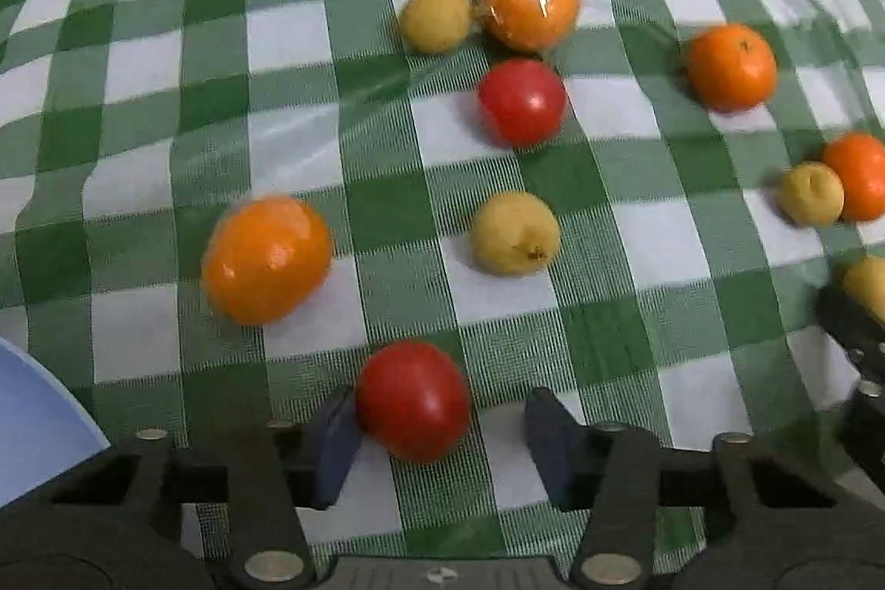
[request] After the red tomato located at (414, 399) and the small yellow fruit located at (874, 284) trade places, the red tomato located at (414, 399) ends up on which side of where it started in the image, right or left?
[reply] right
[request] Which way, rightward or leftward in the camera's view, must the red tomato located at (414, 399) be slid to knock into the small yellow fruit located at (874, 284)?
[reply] rightward
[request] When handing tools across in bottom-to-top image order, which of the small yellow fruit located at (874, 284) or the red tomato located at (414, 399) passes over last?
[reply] the small yellow fruit
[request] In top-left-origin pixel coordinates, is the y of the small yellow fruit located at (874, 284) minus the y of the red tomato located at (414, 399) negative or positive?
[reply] negative
